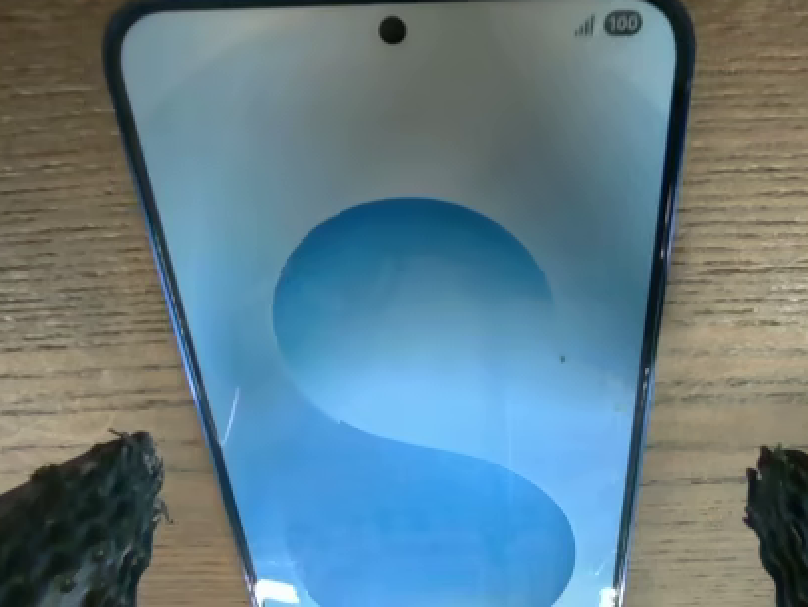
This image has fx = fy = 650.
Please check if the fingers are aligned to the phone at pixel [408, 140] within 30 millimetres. No
